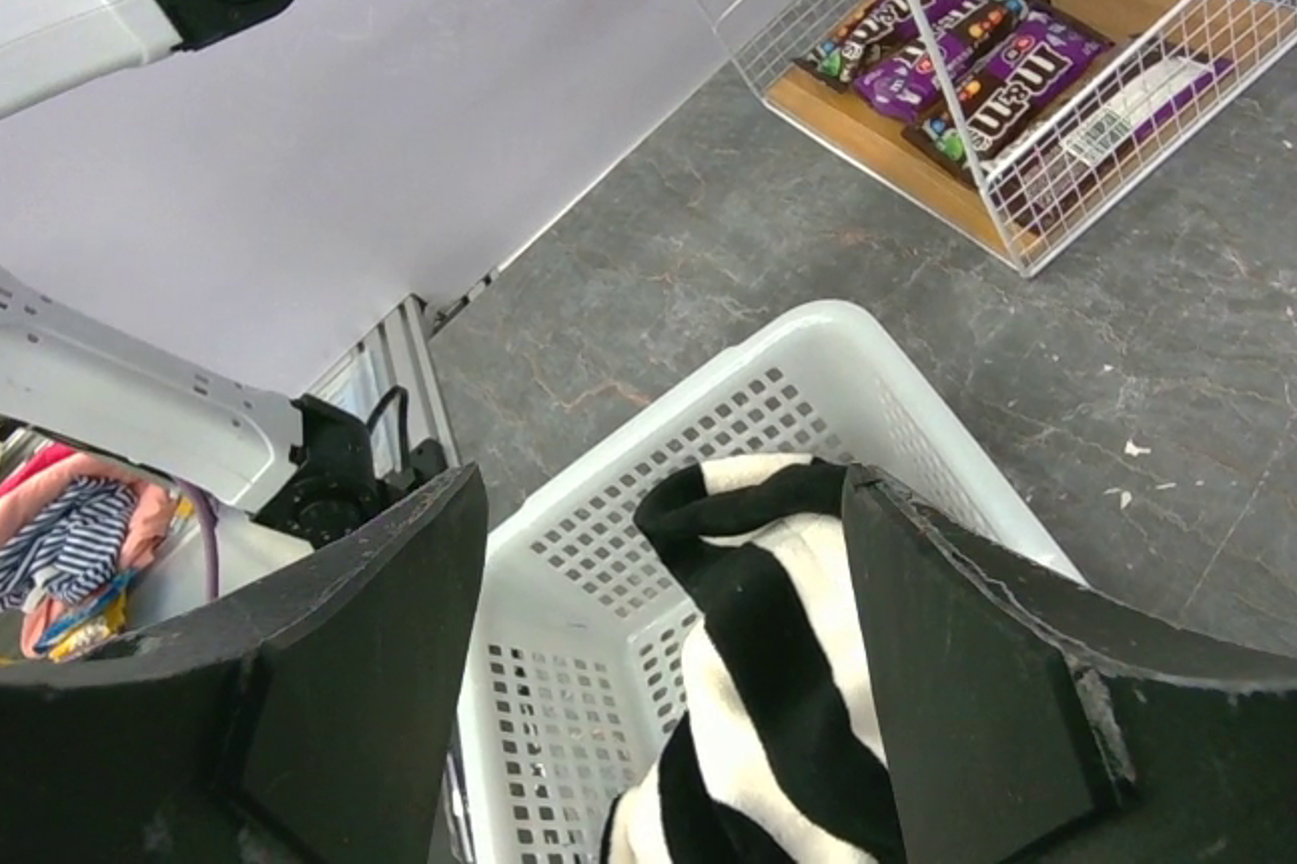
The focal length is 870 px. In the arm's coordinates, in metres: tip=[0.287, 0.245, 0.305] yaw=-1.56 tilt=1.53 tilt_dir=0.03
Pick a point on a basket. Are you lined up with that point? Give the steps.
Basket: pixel (572, 702)
Going straight down, the gripper lands at: (1054, 792)
Offset right in the picture ≈ -0.216 m
Offset up in the picture ≈ 0.059 m
Picture right, in the arm's axes = (cos(yaw), sin(yaw)) = (cos(-1.56), sin(-1.56)) = (0.011, -1.000)
Picture up, in the arm's axes = (-sin(yaw), cos(yaw)) = (1.000, 0.011)
Move = offset right * picture right + offset up * picture up = -0.216 * (0.011, -1.000) + 0.059 * (1.000, 0.011) = (0.057, 0.217) m
Target = tip + move = (0.287, 0.245) + (0.057, 0.217) = (0.344, 0.462) m
Distance to move = sqrt(0.057^2 + 0.217^2) = 0.224 m
Lined up (within 0.02 m)? 0.224 >= 0.02, so no
